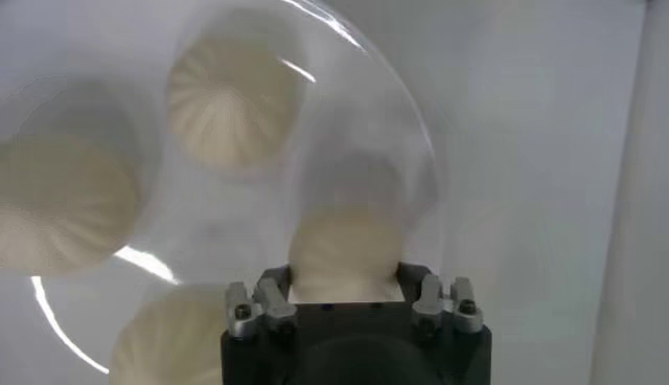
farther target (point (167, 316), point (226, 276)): point (226, 276)
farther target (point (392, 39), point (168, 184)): point (392, 39)
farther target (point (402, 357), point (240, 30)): point (240, 30)
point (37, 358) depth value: 8.4 in
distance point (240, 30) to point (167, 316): 7.2 in
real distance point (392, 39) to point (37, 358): 12.5 in
